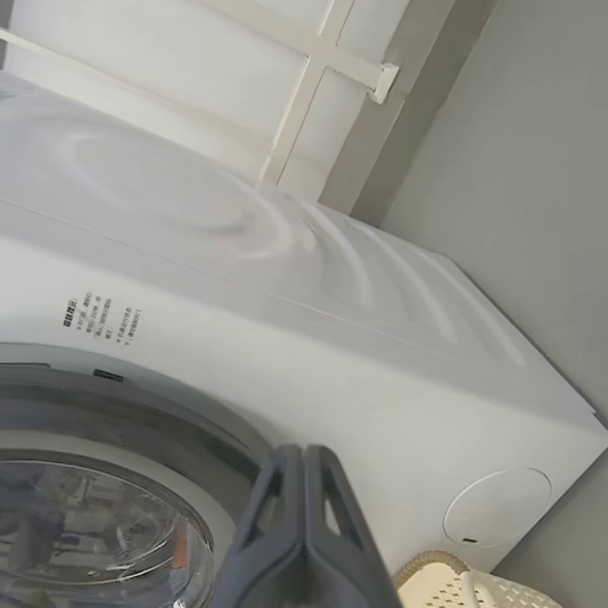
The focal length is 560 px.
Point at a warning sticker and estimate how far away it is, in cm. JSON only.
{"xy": [97, 315], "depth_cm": 35.6}
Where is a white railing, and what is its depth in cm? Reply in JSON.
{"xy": [314, 42], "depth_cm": 95.9}
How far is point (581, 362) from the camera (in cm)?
54.5
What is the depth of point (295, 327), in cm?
38.3
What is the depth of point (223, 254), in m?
0.433
